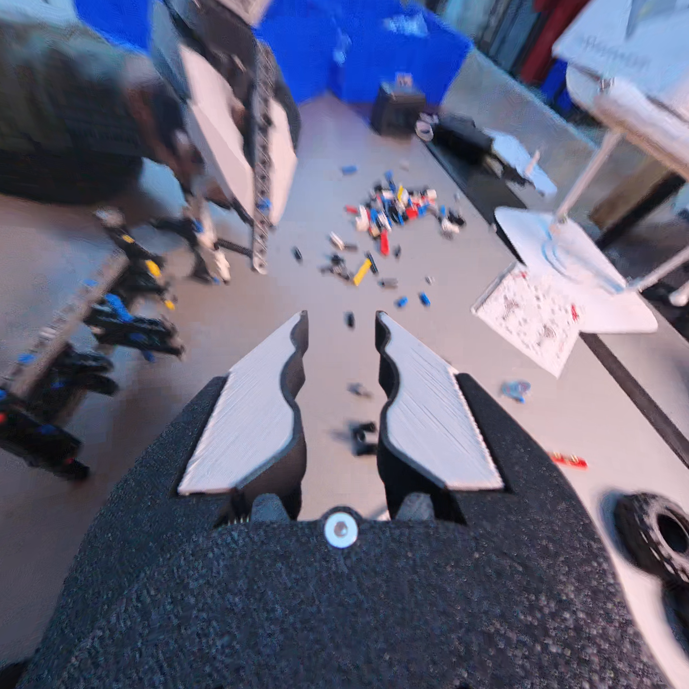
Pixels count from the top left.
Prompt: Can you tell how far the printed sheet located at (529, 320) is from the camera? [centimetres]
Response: Looks like 32.9 centimetres.

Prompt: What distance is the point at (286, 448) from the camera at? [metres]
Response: Looks like 0.070 metres.

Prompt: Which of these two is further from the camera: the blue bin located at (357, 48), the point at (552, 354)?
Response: That would be the blue bin located at (357, 48).

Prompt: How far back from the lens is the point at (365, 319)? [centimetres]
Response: Maybe 28.0 centimetres.

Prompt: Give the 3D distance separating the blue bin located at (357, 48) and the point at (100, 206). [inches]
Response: Somewhere around 18.6 inches.

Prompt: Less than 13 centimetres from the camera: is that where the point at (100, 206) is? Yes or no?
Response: No.

